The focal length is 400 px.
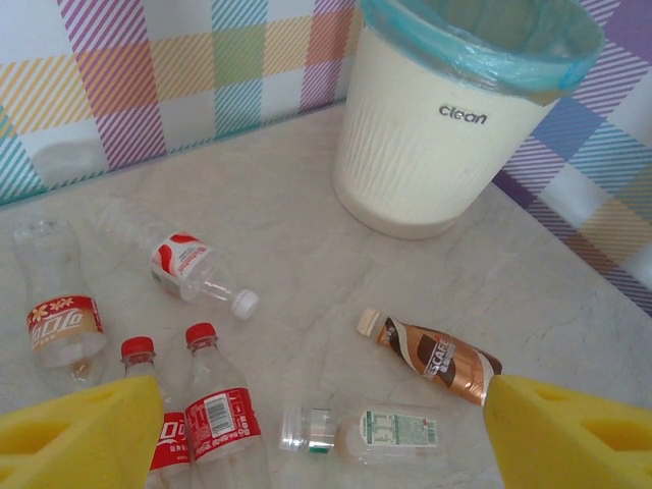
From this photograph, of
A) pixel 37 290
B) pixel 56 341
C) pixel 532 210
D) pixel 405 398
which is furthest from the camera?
pixel 532 210

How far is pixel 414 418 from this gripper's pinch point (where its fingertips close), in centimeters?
33.6

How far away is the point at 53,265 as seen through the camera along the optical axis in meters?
0.420

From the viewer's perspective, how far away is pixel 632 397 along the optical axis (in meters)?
0.513

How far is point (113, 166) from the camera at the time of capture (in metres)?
0.593

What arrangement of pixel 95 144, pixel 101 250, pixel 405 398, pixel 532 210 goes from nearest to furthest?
1. pixel 405 398
2. pixel 101 250
3. pixel 95 144
4. pixel 532 210

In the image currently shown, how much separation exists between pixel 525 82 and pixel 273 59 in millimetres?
404

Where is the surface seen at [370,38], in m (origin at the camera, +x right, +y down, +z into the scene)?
(0.053, -0.220, 0.421)

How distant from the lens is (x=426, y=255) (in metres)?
0.591

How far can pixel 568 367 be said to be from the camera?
52.3 cm

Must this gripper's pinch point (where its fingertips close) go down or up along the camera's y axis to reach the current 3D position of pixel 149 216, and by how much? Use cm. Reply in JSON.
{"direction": "up", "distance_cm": 7.0}

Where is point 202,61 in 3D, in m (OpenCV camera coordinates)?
(-0.167, -0.260, 0.562)

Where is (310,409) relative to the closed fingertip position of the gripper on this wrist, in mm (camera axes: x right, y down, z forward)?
(-12, 141, 338)

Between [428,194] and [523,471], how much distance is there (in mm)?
460

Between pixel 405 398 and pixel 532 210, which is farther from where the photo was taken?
pixel 532 210

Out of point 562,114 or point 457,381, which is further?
point 562,114

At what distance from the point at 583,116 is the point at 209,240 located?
1.994 ft

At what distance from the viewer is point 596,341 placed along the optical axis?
0.556 meters

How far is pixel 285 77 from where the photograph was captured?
682 mm

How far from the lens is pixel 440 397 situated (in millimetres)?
464

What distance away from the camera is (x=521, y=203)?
0.773 m

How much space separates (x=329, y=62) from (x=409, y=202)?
34.6 centimetres

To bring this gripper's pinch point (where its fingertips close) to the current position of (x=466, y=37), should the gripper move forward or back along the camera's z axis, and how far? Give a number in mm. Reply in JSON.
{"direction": "forward", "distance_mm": 258}

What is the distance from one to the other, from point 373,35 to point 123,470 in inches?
17.26

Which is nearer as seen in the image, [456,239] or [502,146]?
[502,146]

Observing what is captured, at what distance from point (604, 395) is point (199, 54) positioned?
704 millimetres

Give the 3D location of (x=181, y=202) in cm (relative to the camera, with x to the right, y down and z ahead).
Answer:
(-19.6, -6.2, 56.5)
